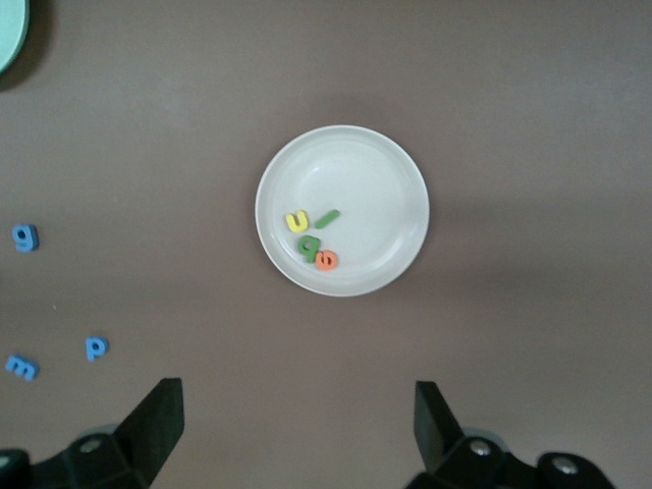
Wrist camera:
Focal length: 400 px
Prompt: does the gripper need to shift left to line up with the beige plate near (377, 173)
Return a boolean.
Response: false

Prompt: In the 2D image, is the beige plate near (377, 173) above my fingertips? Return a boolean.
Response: true

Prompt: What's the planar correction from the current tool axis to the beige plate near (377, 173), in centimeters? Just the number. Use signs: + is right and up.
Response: (7.0, 10.9)

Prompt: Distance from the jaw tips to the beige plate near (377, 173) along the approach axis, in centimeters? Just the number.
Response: 30.8

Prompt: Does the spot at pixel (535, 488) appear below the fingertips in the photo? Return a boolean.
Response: true

